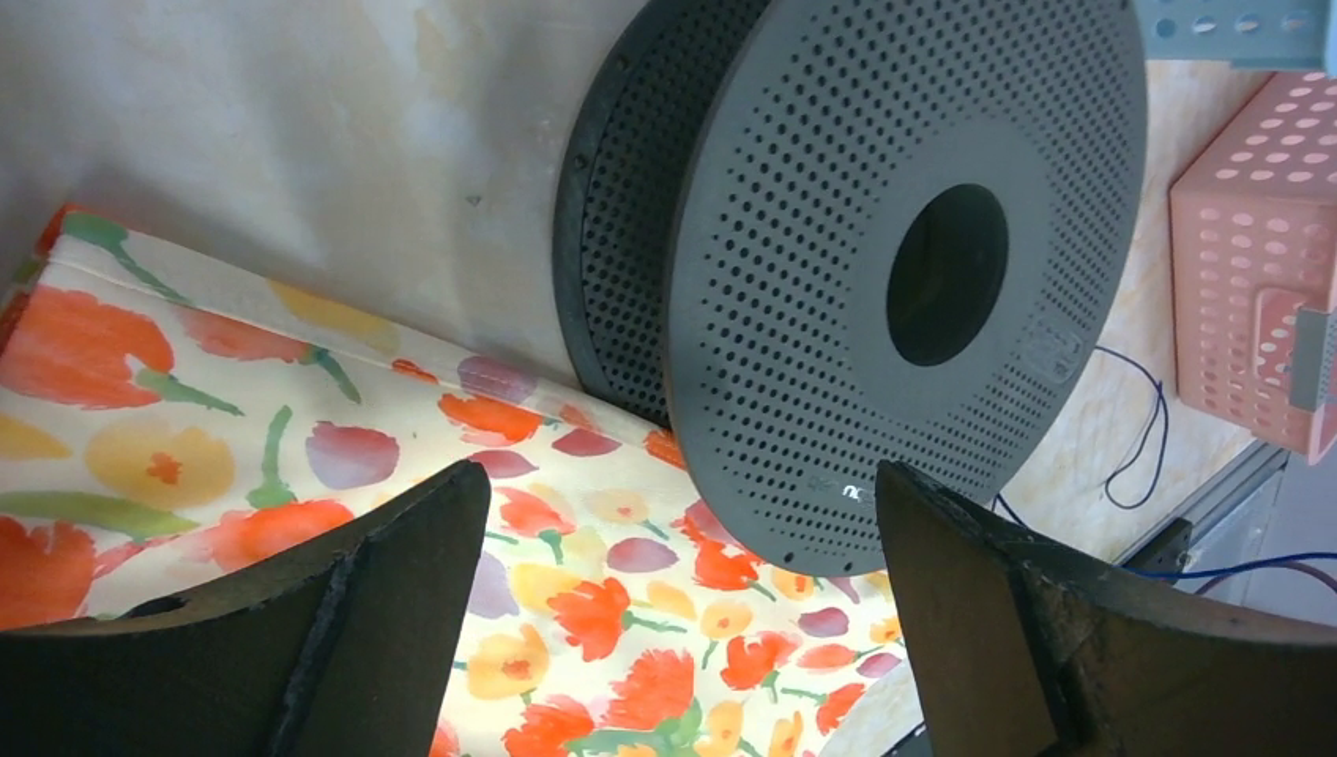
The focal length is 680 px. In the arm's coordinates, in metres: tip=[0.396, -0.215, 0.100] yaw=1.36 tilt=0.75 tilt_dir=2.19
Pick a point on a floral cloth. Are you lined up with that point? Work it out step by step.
Floral cloth: pixel (224, 410)
Where the gripper would land if lowered vertically: (551, 373)
Error right in the image ≈ -0.083 m
Error up in the image ≈ 0.012 m, after correcting for the viewing angle (in raw pixels, the point is below the landing spot)
Image right, in the arm's axes = (cos(yaw), sin(yaw)) = (cos(1.36), sin(1.36)) = (0.209, 0.978)
Image up, in the arm's axes = (-sin(yaw), cos(yaw)) = (-0.978, 0.209)
Move = error right × image right + error up × image up = -0.083 × (0.209, 0.978) + 0.012 × (-0.978, 0.209) = (-0.029, -0.079) m
Goal = tip + move = (0.396, -0.215) + (-0.029, -0.079) = (0.367, -0.294) m
Distance to move = √((-0.029)² + (-0.079)²) = 0.084 m
Lined up (within 0.02 m)? 0.084 ≥ 0.02, so no
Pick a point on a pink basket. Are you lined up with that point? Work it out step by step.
Pink basket: pixel (1255, 193)
Where the gripper would land if lowered vertically: (551, 373)
Error right in the image ≈ 0.370 m
Error up in the image ≈ 0.042 m
Image right, in the arm's axes = (cos(yaw), sin(yaw)) = (cos(1.36), sin(1.36)) = (0.209, 0.978)
Image up, in the arm's axes = (-sin(yaw), cos(yaw)) = (-0.978, 0.209)
Move = error right × image right + error up × image up = 0.370 × (0.209, 0.978) + 0.042 × (-0.978, 0.209) = (0.036, 0.371) m
Goal = tip + move = (0.396, -0.215) + (0.036, 0.371) = (0.432, 0.156) m
Distance to move = √(0.036² + 0.371²) = 0.373 m
Lined up (within 0.02 m)? 0.373 ≥ 0.02, so no
